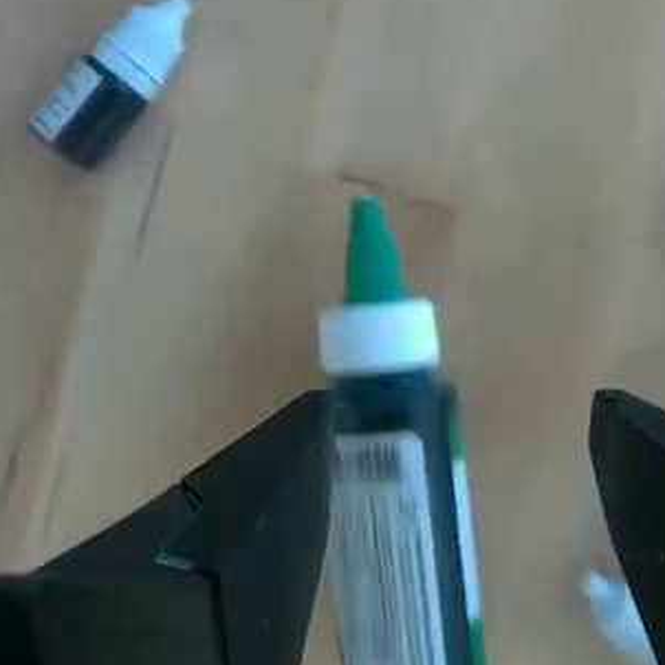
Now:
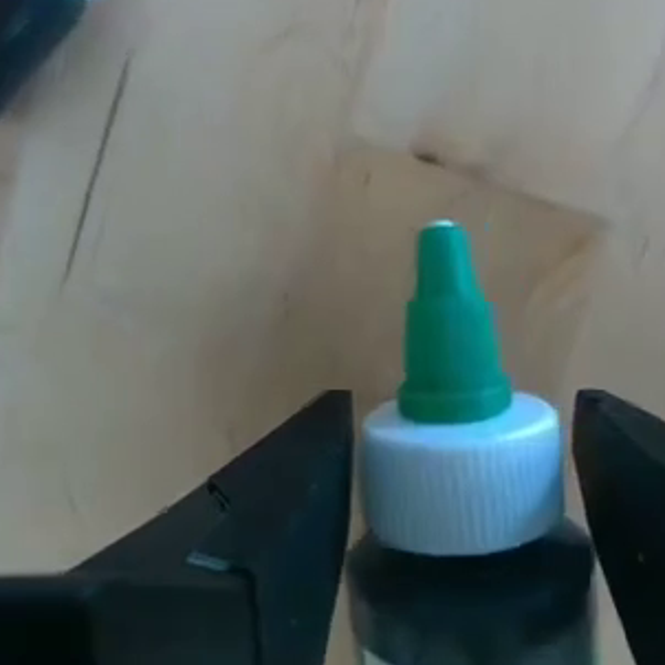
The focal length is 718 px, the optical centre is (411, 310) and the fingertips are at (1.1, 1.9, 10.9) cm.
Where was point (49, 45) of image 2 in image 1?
[126, 128]
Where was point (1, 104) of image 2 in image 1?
[98, 161]
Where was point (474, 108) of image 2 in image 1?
[376, 142]
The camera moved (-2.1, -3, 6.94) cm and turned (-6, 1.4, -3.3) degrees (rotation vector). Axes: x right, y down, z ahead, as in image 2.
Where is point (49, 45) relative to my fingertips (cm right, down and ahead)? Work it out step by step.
In image 1: (126, 128)
Lens distortion: small
With the camera's turn undone = (126, 128) rotated by (6, -1.4, 3.3) degrees = (109, 26)
Shift in x = 109 - 49 = 60 px
Pixels from centre = 109 - 411 = -302 px
Depth = (focal length × move right - pixels from centre × move ahead) / shift = (718 × (-2.1) - (-302) × 6.94) / 60 = (-1507.8 - (-2095.88)) / 60 = 588.08 / 60 = 9.8 cm
Right of the camera = (x - centre x) × depth / focal length = (49 - 411) × 9.8 / 718 = -4.9 cm
Down from the camera = (y - centre y) × depth / focal length = (45 - 310) × 9.8 / 718 = -3.6 cm
Offset = (right, down, depth) - fingertips = (-4.9, -3.6, 9.8) - (1.1, 1.9, 10.9) = (-6.0, -5.5, -1.1) cm
Between the fingers? no
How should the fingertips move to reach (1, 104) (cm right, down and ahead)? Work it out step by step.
In image 1: (98, 161)
Lens distortion: small
With the camera's turn undone = (98, 161) rotated by (6, -1.4, 3.3) degrees = (79, 59)
Shift in x = 79 - 1 = 78 px
Pixels from centre = 79 - 411 = -332 px
Depth = (focal length × move right - pixels from centre × move ahead) / shift = (718 × (-2.1) - (-332) × 6.94) / 78 = (-1507.8 - (-2304.08)) / 78 = 796.28 / 78 = 10.2 cm
Right of the camera = (x - centre x) × depth / focal length = (1 - 411) × 10.2 / 718 = -5.8 cm
Down from the camera = (y - centre y) × depth / focal length = (104 - 310) × 10.2 / 718 = -2.9 cm
Offset = (right, down, depth) - fingertips = (-5.8, -2.9, 10.2) - (1.1, 1.9, 10.9) = (-6.9, -4.8, -0.7) cm
Between the fingers? no
